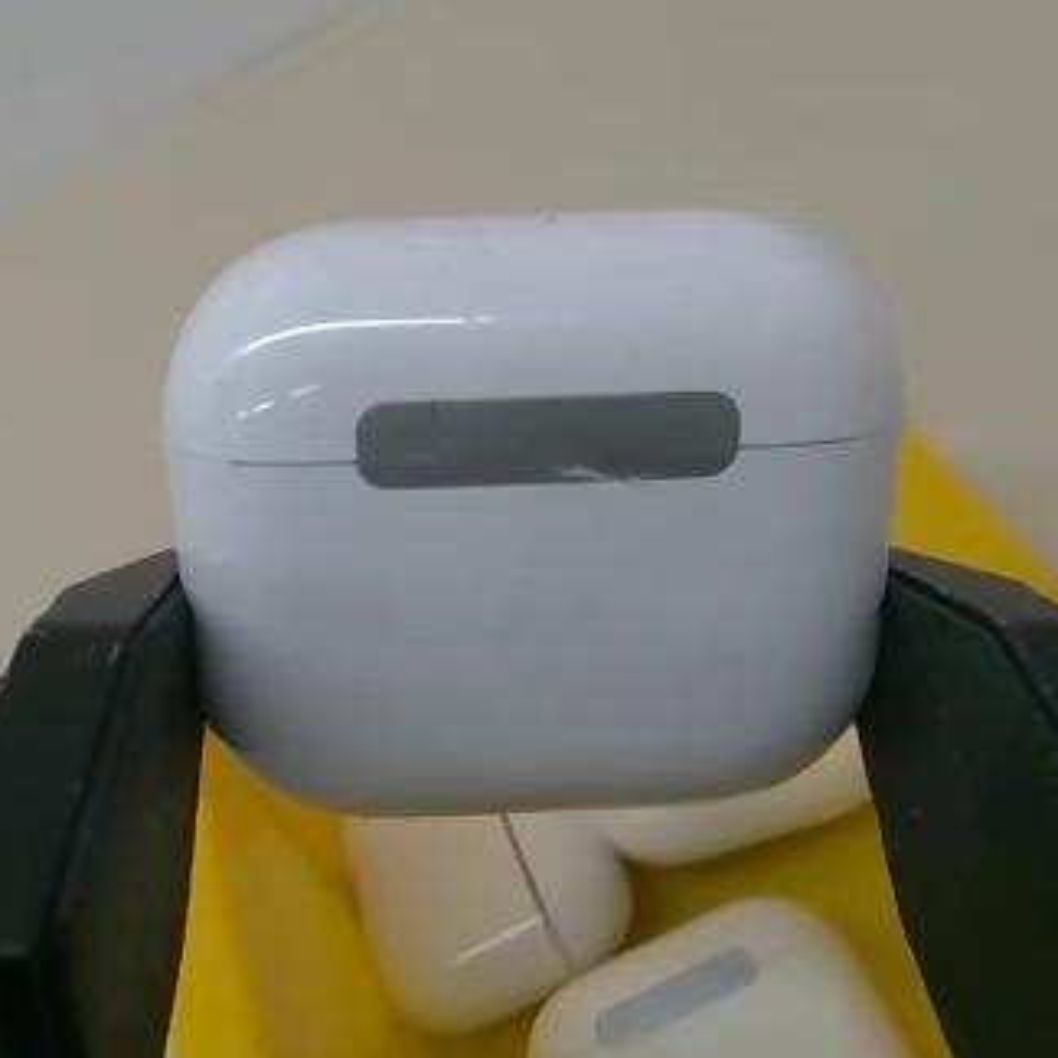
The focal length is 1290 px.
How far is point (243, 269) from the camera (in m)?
0.09
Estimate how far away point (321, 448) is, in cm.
8.2
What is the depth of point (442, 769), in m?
0.09
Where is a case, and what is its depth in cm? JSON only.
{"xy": [530, 497], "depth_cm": 8.3}
